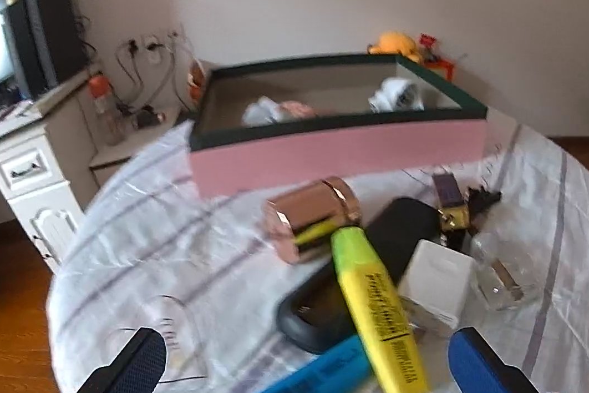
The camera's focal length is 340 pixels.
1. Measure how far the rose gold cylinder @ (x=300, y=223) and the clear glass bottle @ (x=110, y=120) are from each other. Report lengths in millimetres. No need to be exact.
1117
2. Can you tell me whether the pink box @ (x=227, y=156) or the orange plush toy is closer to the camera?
pink box
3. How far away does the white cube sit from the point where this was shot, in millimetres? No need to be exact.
178
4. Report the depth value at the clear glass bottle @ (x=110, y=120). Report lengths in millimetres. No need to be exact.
1010
